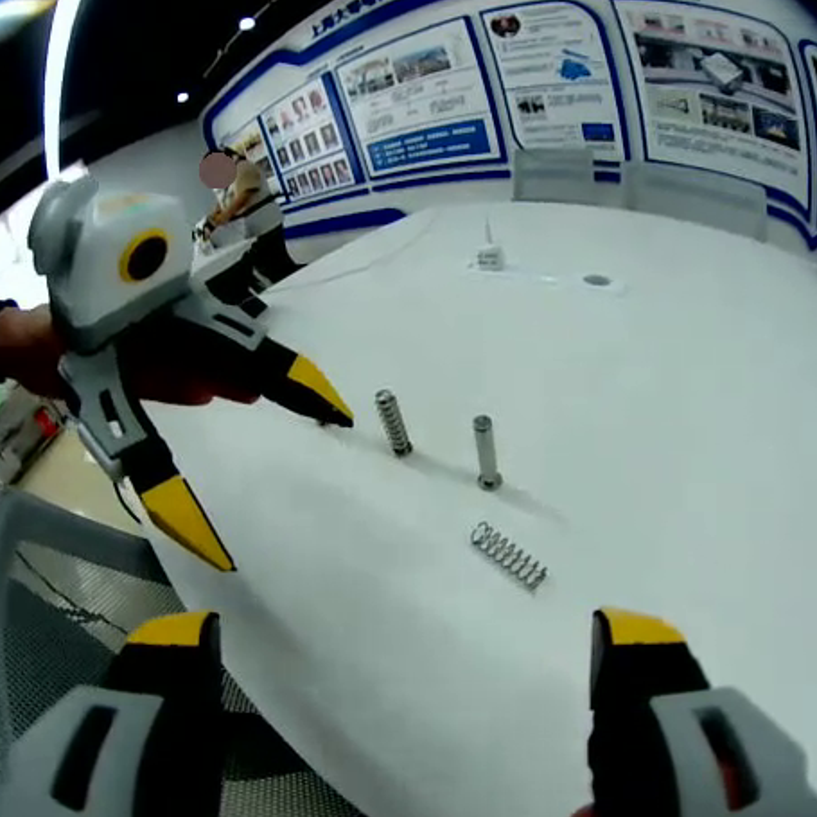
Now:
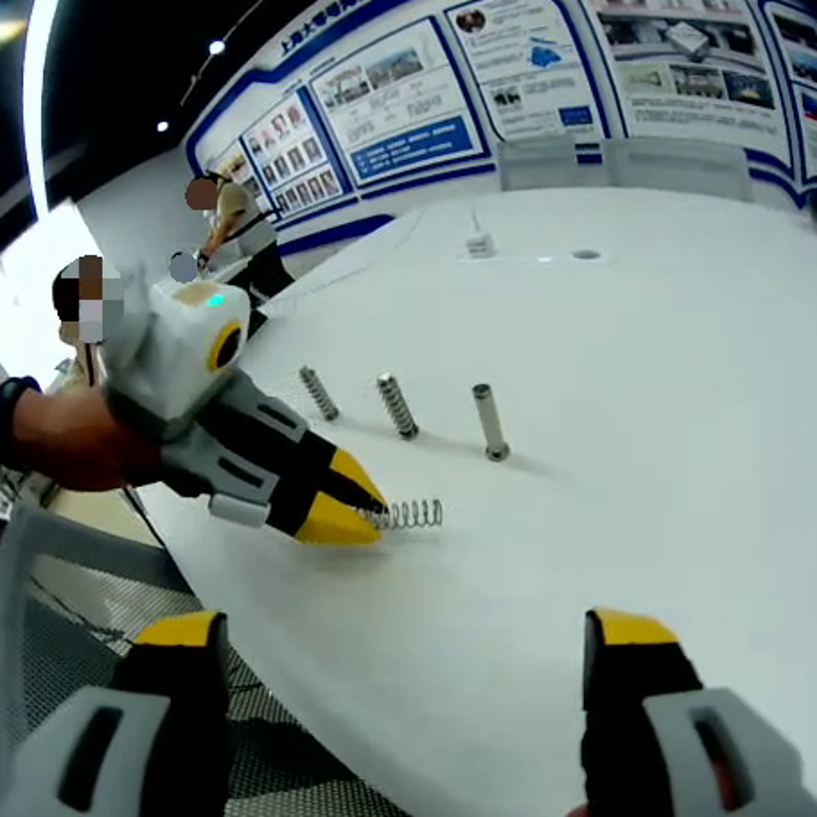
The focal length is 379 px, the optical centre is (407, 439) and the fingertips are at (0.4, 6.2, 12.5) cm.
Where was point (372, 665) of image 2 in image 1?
[359, 679]
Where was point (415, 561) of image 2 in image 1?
[402, 578]
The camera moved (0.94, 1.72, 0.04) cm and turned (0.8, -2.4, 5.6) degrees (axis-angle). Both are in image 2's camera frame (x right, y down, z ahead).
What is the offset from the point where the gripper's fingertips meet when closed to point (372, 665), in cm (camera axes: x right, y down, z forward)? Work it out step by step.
In image 1: (359, 679)
Lens distortion: too large to triangulate
Depth by eye: about 18.1 cm
Right of the camera: about -1.9 cm
Down from the camera: about 12.4 cm
From the fingertips = (right, down, depth) - fingertips = (-1.9, 12.4, 18.1) - (0.4, 6.2, 12.5) = (-2.3, 6.2, 5.6) cm
Between the fingers? no
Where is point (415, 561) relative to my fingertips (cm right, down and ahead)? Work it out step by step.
In image 1: (402, 578)
Lens distortion: too large to triangulate
Depth by eye: about 22.2 cm
Right of the camera: about 0.5 cm
Down from the camera: about 7.4 cm
From the fingertips = (right, down, depth) - fingertips = (0.5, 7.4, 22.2) - (0.4, 6.2, 12.5) = (0.1, 1.2, 9.7) cm
Between the fingers? no
